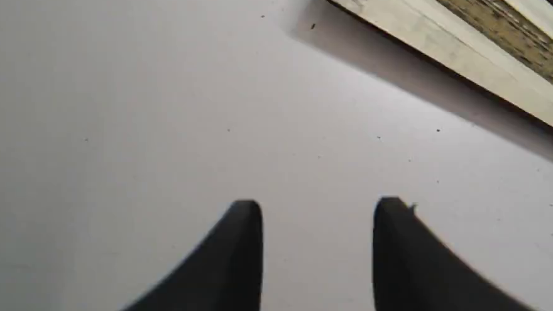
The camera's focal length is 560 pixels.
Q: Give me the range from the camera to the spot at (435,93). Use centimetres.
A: 31.3 cm
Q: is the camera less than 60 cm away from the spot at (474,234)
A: yep
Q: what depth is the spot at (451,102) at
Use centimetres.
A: 31.3 cm
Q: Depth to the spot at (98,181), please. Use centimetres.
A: 27.5 cm
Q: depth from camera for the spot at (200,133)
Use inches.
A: 11.3 in
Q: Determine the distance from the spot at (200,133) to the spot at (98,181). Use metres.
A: 0.052 m
